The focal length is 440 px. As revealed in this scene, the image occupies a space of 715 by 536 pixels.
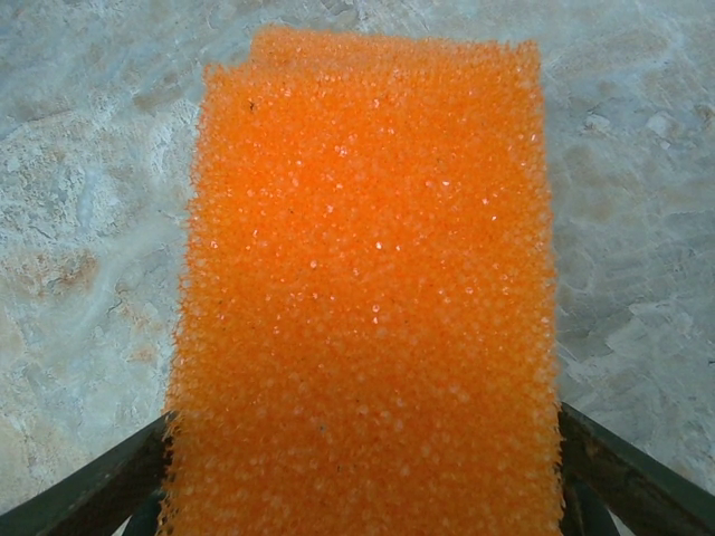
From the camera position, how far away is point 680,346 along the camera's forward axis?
0.109 meters

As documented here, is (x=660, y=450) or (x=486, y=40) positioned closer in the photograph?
(x=660, y=450)

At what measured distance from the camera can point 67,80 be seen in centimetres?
14.5

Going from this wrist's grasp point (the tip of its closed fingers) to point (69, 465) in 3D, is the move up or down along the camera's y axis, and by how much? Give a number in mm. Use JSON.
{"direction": "down", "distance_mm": 21}

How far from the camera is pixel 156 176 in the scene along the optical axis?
13.5 centimetres

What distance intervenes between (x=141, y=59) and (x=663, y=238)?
167 mm

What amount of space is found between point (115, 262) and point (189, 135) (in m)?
0.045

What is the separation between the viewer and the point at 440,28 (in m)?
0.133

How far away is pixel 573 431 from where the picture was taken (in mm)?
82

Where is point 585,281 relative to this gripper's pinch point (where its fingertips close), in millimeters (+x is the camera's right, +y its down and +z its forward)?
(57, -31, 20)

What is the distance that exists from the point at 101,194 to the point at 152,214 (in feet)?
0.064

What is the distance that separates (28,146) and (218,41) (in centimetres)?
7.1

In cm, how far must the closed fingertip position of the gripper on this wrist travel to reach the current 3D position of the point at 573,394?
5.4

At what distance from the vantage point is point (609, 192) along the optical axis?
0.118m

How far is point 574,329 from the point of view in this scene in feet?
0.369

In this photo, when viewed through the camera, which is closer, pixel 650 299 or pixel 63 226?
pixel 650 299

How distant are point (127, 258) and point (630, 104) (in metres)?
0.153

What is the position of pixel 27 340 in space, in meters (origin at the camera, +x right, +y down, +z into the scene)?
(-0.100, 0.021, 0.130)

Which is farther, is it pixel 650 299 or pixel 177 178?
pixel 177 178

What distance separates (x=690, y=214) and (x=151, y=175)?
0.155 m

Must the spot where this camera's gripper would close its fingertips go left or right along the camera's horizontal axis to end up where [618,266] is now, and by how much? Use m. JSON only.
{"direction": "right", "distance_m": 0.066}

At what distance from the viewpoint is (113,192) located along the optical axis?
13.5 cm

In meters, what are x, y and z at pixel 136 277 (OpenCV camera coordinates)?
(-0.067, 0.003, 0.129)

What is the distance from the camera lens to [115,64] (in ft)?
0.473

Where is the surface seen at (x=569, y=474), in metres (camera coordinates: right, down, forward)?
(0.039, 0.039, 0.082)
